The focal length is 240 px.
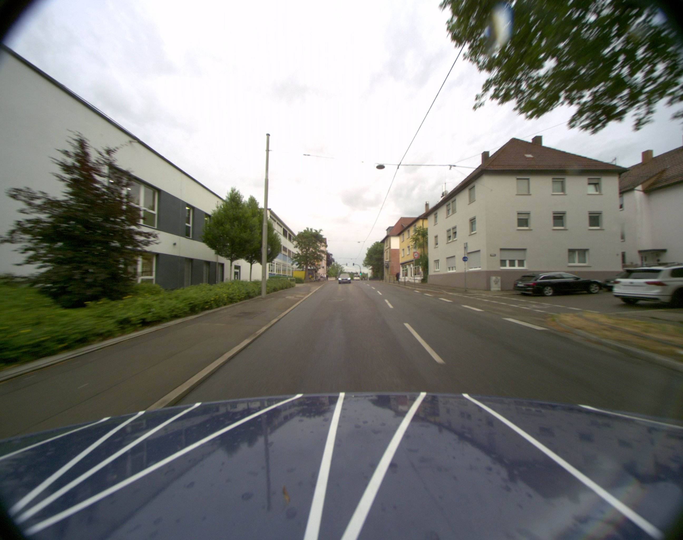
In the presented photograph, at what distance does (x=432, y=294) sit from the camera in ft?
55.5

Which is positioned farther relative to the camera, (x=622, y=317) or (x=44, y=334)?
(x=622, y=317)

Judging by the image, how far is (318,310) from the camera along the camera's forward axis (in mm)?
10343

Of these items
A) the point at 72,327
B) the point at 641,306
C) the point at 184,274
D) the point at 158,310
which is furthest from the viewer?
the point at 184,274

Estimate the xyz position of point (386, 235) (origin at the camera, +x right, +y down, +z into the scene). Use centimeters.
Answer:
(1214, -1017, 6626)

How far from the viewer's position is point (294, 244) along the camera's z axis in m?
53.3

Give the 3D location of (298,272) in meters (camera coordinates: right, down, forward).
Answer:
(-9.69, -0.12, 52.39)

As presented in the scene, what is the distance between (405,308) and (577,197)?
1954 centimetres

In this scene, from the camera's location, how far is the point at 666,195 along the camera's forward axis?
2092 centimetres

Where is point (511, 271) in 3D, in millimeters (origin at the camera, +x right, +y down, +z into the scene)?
(13103, -46, 18654)

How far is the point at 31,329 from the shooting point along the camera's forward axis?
169 inches

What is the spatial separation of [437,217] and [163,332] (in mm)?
29604

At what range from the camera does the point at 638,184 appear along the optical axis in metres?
22.2

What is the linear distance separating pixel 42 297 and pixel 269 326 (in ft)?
21.6

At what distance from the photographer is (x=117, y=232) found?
7.99 metres

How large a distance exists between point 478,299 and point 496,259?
21.7 ft

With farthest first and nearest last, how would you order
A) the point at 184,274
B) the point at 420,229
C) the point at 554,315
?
1. the point at 420,229
2. the point at 184,274
3. the point at 554,315

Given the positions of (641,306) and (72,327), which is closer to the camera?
(72,327)

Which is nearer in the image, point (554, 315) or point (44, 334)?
point (44, 334)

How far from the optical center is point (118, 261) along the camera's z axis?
290 inches

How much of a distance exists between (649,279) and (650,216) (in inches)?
818

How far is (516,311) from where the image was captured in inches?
396

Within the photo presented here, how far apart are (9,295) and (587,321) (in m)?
14.4
